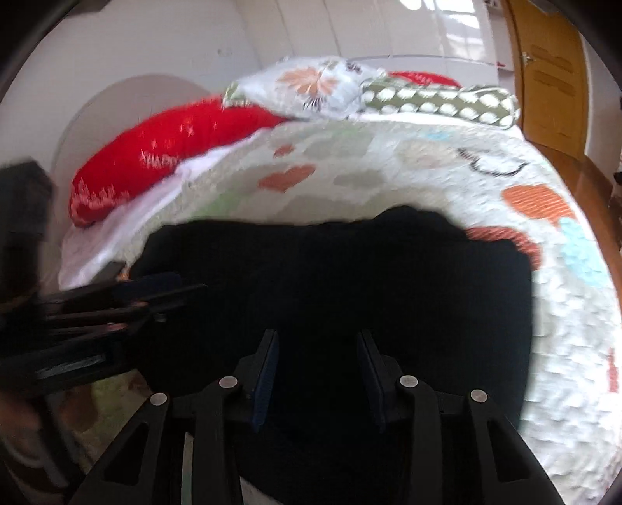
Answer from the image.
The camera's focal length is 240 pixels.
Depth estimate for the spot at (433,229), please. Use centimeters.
15.1 cm

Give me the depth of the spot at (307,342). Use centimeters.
13.5 cm

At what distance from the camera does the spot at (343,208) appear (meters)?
0.245 m

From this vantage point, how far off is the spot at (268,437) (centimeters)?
11.0 cm

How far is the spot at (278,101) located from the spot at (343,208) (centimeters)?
52.7 cm

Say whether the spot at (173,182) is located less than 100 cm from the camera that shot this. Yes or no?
yes

